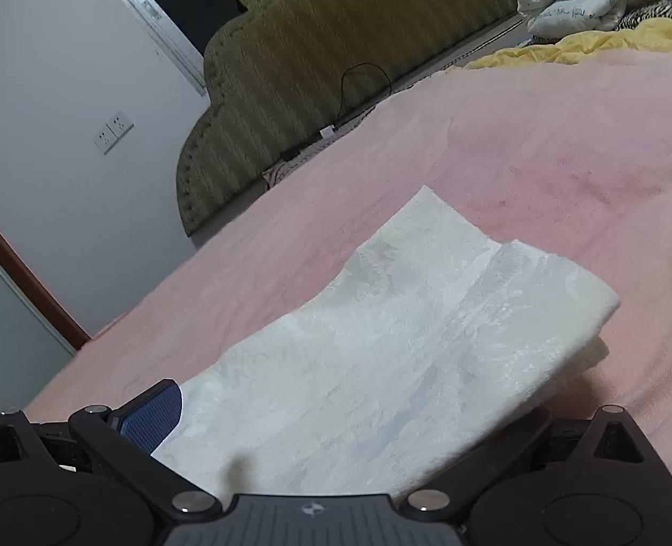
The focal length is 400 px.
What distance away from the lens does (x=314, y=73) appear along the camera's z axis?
1.285 metres

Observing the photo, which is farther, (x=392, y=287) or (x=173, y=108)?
(x=173, y=108)

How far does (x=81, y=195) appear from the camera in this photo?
4.409 feet

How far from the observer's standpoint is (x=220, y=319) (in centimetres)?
35.3

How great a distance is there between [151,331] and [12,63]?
62.17 inches

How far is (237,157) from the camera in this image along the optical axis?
1.354 metres

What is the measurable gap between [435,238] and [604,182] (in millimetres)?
96

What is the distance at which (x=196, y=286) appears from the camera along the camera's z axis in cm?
51.6

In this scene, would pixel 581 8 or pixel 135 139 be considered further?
pixel 135 139

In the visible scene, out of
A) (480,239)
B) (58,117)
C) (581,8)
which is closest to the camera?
(480,239)

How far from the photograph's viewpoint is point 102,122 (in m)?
1.269

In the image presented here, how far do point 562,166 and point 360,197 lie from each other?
0.671 feet

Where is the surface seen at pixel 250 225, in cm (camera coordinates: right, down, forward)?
(-13.1, -7.4, 60.2)

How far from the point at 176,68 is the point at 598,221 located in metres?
1.506

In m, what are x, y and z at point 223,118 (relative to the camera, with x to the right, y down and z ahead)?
(-0.392, -0.551, 1.304)

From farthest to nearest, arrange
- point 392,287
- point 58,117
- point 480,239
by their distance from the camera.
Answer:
point 58,117 > point 392,287 > point 480,239

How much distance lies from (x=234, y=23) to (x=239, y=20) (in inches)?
0.88

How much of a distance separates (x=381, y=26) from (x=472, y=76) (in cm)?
97.7

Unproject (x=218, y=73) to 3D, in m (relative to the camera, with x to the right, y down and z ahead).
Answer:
(-0.405, -0.710, 1.246)

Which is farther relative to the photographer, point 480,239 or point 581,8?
point 581,8

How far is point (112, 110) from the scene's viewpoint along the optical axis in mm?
1261

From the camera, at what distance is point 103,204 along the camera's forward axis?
1.376 m

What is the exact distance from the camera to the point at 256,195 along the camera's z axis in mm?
1433
